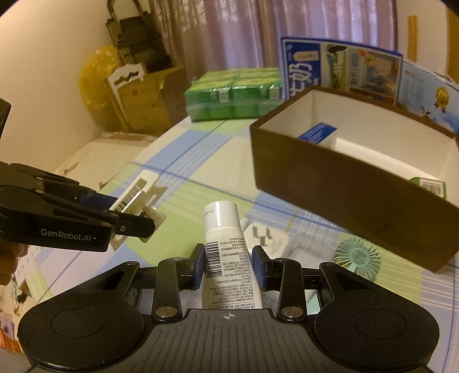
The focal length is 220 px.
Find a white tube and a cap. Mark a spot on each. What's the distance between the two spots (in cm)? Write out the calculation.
White tube: at (230, 285), depth ≈ 11.9 cm
Cap: at (220, 213), depth ≈ 14.4 cm
Gap in the image plane ≈ 4.2 cm
Depth gap = 14.4 - 11.9 = 2.5 cm
Total distance = sqrt(gap in the image plane^2 + depth gap^2) = sqrt(4.2^2 + 2.5^2) = 4.9 cm
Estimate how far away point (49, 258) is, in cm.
31.4
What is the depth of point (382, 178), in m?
0.19
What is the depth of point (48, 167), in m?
1.17
